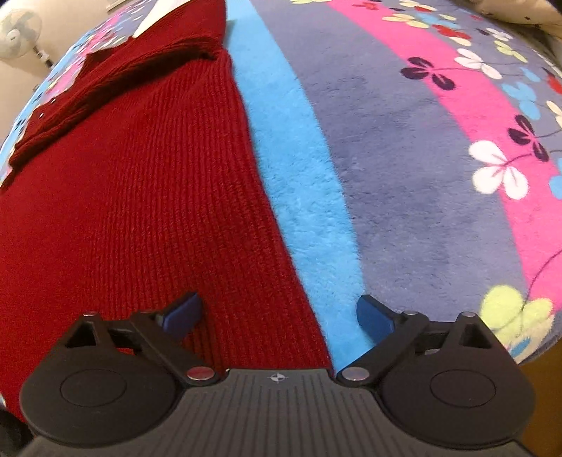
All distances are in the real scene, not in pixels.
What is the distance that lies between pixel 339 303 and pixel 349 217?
54 millimetres

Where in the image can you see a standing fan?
(19, 30)

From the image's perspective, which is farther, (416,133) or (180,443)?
(416,133)

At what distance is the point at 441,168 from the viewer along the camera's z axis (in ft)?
0.534

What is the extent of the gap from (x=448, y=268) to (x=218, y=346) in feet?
0.478

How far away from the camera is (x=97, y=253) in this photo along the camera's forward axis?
6.86 inches

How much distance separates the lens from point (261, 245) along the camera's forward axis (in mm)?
154

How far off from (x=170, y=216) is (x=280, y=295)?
0.092 meters

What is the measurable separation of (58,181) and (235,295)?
0.266 meters

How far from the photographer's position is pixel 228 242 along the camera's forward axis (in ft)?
0.515

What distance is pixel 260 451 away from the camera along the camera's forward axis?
3.5 centimetres

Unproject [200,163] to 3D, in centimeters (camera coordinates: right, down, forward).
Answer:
(-5.6, -5.2, 18.2)

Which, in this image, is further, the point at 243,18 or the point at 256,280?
the point at 243,18

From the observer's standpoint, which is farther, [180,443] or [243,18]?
[243,18]

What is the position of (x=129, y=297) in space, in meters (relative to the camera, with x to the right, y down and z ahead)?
(-0.102, 0.043, 0.156)

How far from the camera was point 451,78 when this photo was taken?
0.652 ft

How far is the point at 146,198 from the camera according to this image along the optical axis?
0.182m

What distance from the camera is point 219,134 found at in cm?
18.9
